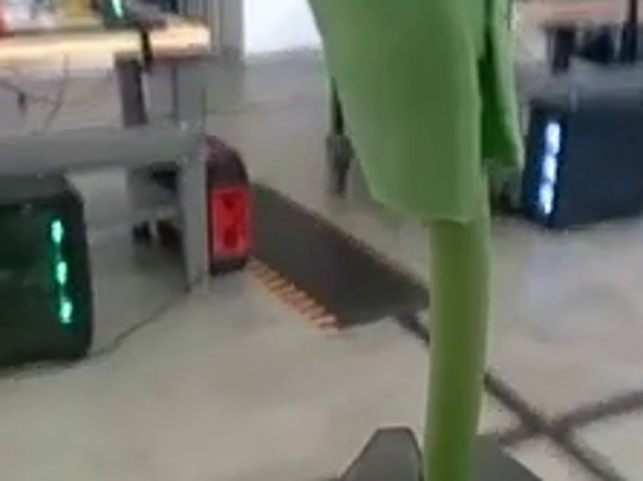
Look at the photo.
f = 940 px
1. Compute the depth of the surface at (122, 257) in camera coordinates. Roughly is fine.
The camera is 353 centimetres from the surface at (122, 257).
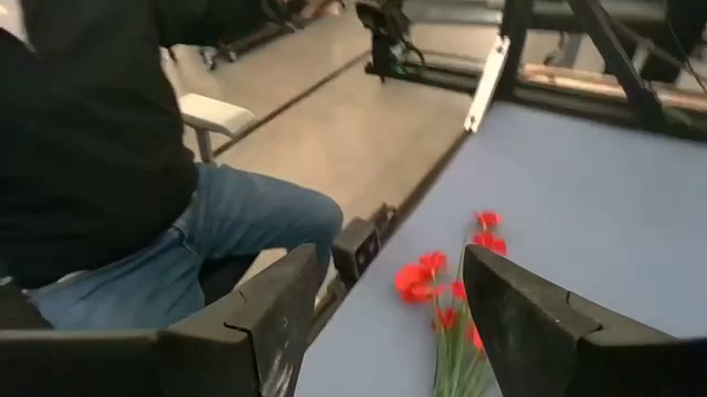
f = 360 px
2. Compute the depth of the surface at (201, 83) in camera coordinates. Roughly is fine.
The camera is 285 centimetres from the surface at (201, 83).
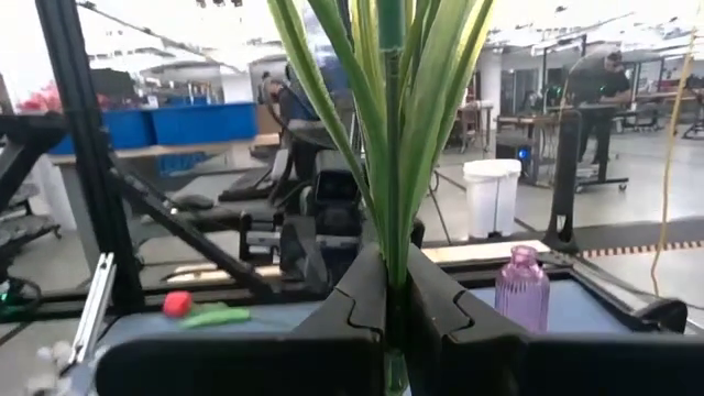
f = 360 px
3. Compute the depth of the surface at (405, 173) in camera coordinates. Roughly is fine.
The camera is 9 centimetres from the surface at (405, 173).
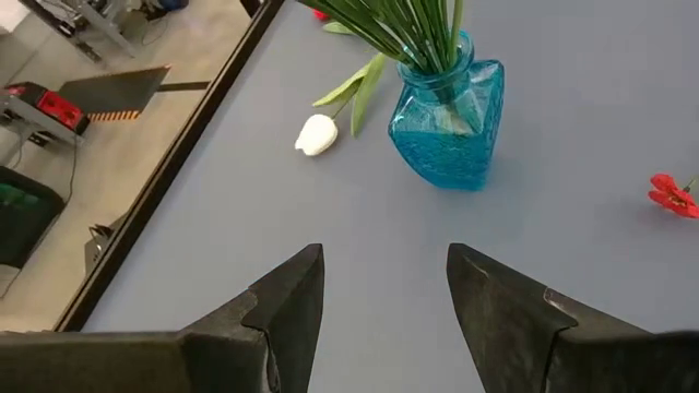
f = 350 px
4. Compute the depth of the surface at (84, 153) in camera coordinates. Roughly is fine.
The camera is 253 centimetres from the surface at (84, 153).
